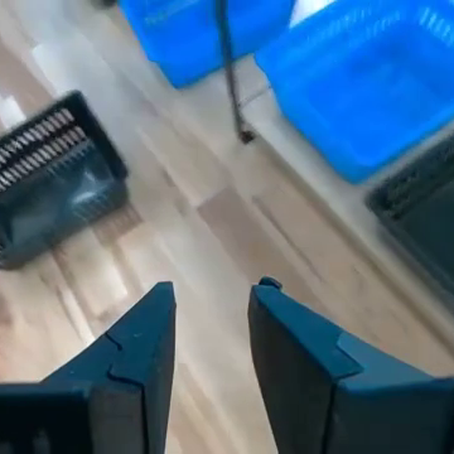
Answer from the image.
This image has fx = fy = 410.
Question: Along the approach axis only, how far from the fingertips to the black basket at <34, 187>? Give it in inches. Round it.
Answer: 12 in

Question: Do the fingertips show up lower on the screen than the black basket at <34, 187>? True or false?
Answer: true

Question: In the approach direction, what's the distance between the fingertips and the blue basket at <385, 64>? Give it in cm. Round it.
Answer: 25 cm

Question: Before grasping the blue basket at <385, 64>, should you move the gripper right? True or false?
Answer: true

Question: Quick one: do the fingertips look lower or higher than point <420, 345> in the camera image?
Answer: higher

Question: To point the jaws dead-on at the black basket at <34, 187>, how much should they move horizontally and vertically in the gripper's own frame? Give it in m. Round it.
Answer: 0.15 m to the left, 0.05 m down

